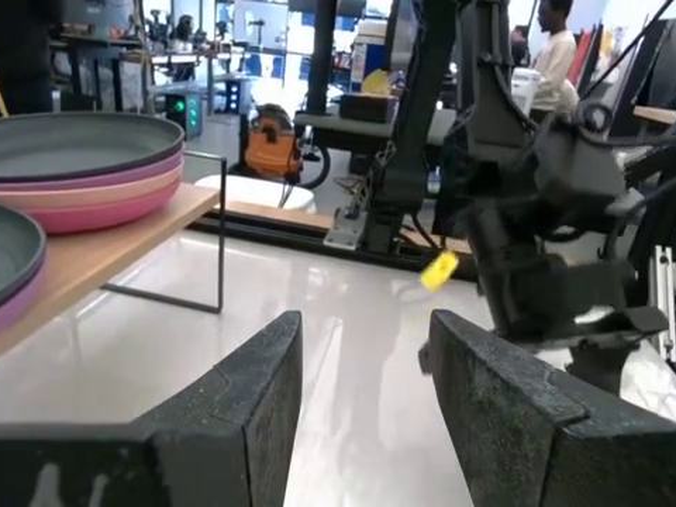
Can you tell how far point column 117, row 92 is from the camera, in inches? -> 160.5
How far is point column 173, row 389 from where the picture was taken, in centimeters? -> 40.9
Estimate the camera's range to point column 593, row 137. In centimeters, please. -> 33.1
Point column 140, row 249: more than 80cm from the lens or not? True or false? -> False.
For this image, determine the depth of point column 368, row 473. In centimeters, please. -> 35.5
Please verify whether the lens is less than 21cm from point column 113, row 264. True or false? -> False.
